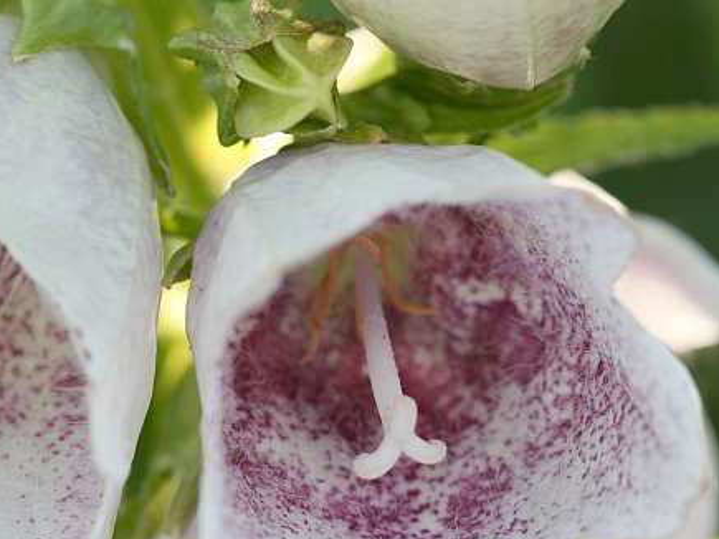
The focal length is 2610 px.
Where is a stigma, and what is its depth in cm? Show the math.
Location: (385, 374)
Edges: (361, 237), (392, 468)
Size in pixels = sqrt((392 - 361)**2 + (468 - 237)**2) = 233 px
Actual size ~ 1.5 cm
Depth = focal length * actual size / size in pixels = 2610 * 1.5 / 233 = 16.8 cm
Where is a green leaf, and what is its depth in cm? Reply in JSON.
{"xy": [623, 136], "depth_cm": 20.0}
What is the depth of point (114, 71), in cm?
17.6
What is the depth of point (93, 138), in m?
0.166
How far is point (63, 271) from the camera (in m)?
0.153
